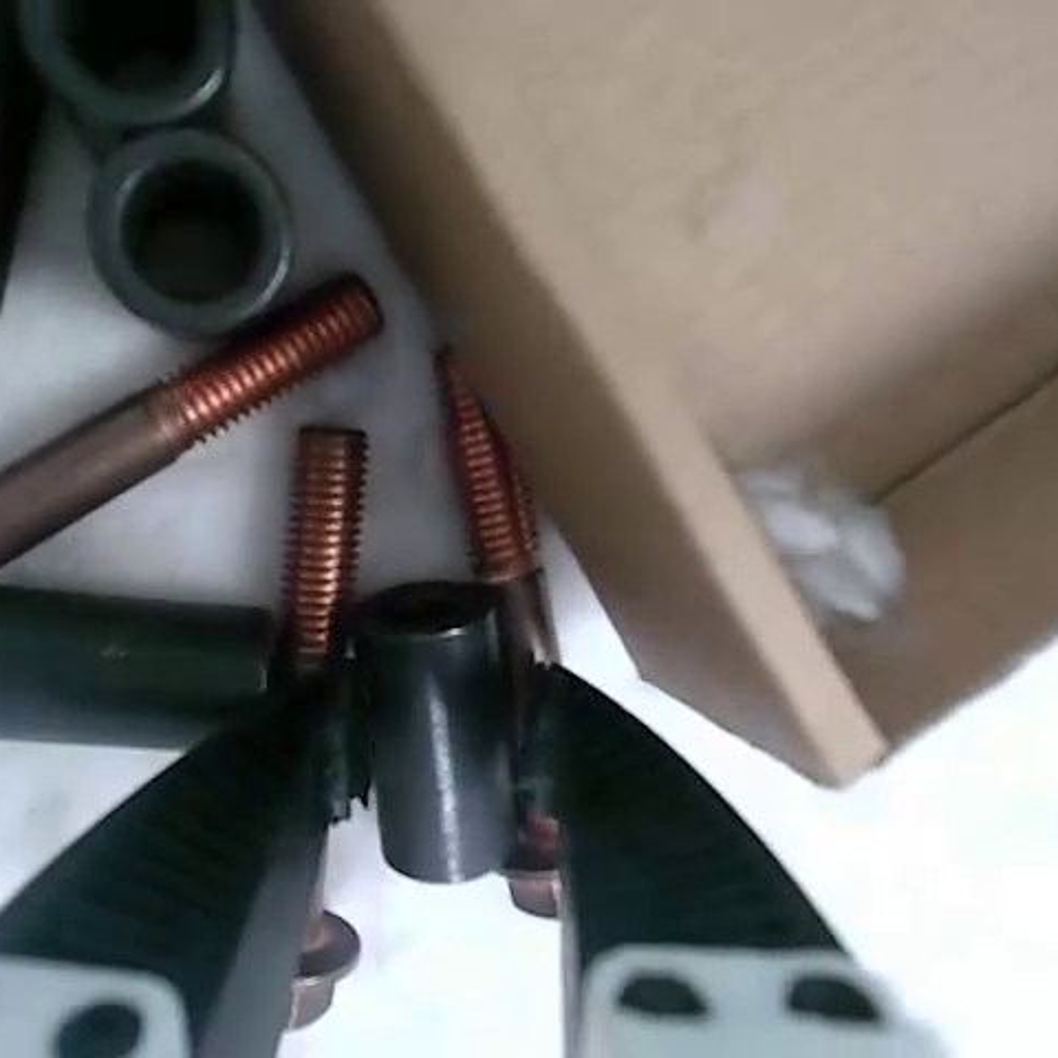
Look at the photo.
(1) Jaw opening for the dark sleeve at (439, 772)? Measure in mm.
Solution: 17 mm
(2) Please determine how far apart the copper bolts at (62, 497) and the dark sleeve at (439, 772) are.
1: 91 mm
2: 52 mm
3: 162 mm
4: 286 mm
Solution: 2
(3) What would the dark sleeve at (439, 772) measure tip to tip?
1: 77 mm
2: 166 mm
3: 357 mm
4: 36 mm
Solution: 4
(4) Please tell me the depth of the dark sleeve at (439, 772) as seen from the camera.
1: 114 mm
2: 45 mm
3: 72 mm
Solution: 1
